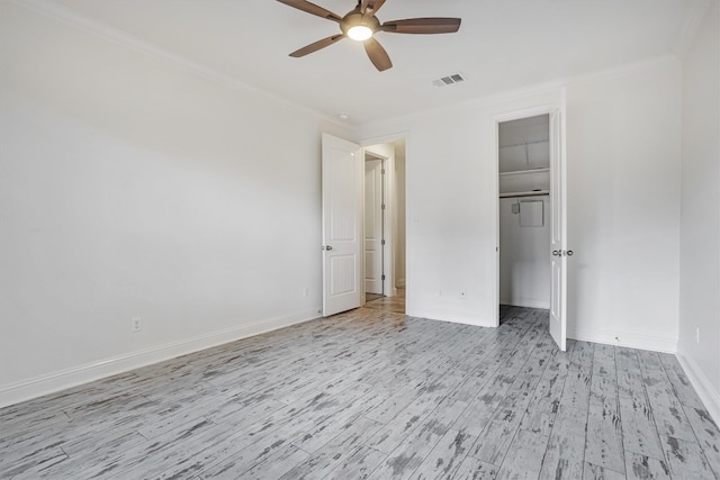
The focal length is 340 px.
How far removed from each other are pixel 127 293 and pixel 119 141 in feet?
4.07

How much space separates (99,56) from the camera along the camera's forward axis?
260cm

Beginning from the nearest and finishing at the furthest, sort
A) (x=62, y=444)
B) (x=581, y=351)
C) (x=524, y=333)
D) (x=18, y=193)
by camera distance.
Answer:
(x=62, y=444) < (x=18, y=193) < (x=581, y=351) < (x=524, y=333)

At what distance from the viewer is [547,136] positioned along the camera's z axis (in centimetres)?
505

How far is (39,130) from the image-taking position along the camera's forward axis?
2328 mm

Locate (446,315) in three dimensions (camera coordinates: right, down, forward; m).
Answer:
(1.11, 0.97, 4.32)

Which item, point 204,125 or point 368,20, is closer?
point 368,20

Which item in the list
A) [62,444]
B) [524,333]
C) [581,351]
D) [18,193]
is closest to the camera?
[62,444]

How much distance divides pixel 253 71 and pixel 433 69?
1.78 metres

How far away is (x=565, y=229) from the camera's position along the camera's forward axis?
3.12 meters

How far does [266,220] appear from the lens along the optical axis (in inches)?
153

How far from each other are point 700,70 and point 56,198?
15.8ft

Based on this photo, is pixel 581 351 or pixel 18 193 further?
pixel 581 351

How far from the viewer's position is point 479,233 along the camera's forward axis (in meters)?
4.06

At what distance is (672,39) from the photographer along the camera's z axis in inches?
109

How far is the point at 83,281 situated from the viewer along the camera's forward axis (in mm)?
2521

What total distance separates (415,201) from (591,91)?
7.19ft

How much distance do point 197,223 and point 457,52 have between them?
2858 millimetres

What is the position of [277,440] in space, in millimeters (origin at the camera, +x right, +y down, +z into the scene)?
(-446, 1079, 1808)

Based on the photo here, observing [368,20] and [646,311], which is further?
[646,311]

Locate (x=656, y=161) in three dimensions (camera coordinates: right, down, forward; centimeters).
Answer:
(273, -73, 309)

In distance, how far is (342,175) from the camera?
474 cm

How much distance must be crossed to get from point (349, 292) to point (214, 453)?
3.22 meters
